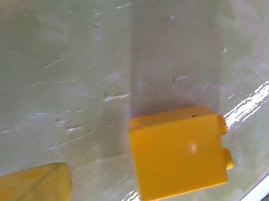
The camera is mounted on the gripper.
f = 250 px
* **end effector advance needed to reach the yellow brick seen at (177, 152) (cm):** 0.9
